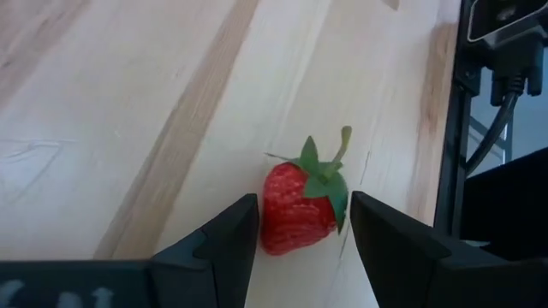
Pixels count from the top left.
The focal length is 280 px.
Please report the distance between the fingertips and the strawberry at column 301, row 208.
0.012 metres
